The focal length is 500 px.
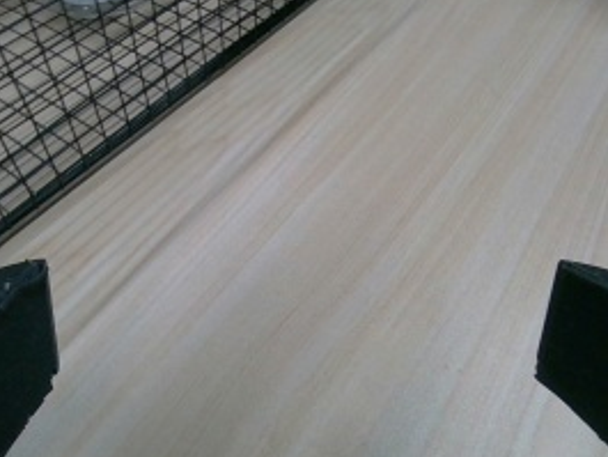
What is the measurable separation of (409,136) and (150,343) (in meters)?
0.149

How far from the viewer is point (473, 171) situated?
0.746ft

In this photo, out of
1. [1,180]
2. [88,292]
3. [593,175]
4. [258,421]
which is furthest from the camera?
[593,175]

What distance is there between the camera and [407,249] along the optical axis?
0.199 metres

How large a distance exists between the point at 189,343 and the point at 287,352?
1.34 inches

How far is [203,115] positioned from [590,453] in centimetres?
20.0

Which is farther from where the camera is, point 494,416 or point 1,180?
point 1,180

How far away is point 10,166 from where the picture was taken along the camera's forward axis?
0.208 metres

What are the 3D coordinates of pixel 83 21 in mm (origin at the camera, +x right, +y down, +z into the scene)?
(-125, -117, 272)

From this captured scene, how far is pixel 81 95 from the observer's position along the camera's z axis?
0.771ft

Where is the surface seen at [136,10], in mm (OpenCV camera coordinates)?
(-98, -128, 286)

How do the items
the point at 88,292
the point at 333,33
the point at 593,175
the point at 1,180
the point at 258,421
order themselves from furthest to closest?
1. the point at 333,33
2. the point at 593,175
3. the point at 1,180
4. the point at 88,292
5. the point at 258,421

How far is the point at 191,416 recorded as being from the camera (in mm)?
153

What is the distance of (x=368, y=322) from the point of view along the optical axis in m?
0.178

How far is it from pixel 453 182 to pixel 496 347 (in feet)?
0.250

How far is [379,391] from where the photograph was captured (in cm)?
16.4

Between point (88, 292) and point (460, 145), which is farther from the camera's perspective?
point (460, 145)

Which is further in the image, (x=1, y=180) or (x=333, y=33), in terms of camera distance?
(x=333, y=33)

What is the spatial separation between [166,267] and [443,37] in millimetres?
205

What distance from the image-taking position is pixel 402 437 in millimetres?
156

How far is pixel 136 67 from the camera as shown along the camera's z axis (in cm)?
25.4

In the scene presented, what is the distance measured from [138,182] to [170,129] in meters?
0.035

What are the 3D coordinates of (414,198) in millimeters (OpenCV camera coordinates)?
(45, -12, 215)
